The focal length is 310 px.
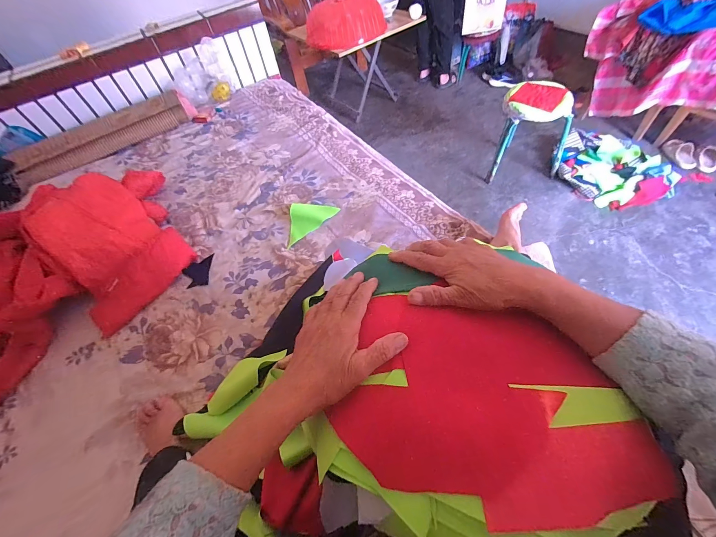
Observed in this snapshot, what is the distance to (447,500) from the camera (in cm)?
25.0

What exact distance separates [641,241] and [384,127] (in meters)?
1.670

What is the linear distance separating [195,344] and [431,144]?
183.7 centimetres

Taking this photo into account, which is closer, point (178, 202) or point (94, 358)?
point (94, 358)

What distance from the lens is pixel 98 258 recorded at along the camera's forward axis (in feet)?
2.362

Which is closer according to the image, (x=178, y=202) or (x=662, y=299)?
(x=178, y=202)

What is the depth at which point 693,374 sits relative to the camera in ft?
0.796

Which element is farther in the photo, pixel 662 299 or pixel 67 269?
pixel 662 299

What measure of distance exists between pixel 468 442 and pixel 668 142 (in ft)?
8.150

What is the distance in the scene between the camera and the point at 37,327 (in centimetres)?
67.3

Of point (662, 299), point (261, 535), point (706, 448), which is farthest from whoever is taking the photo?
point (662, 299)

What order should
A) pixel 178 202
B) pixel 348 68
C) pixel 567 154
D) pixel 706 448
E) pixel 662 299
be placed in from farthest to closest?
pixel 348 68 → pixel 567 154 → pixel 662 299 → pixel 178 202 → pixel 706 448

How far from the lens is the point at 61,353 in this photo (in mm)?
675

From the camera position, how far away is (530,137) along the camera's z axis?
1.910 metres

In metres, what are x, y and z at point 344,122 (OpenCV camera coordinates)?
(-0.097, -1.052, 2.211)

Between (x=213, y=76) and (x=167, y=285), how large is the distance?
96.5cm

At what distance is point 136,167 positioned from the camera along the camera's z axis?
1.105m

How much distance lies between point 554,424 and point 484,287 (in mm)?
128

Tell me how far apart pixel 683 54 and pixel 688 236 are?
0.889m

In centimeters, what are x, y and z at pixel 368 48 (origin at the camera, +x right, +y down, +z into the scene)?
(6.7, -138.4, 193.1)

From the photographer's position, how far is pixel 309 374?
10.93 inches

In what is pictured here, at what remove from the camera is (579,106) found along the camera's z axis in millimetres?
2204

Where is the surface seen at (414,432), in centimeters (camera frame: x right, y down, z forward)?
(5.1, 14.7, 27.4)
